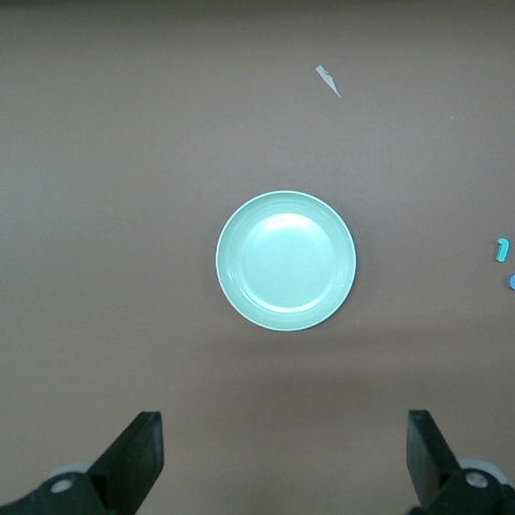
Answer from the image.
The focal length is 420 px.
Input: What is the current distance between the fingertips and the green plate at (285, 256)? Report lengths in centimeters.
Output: 44.6
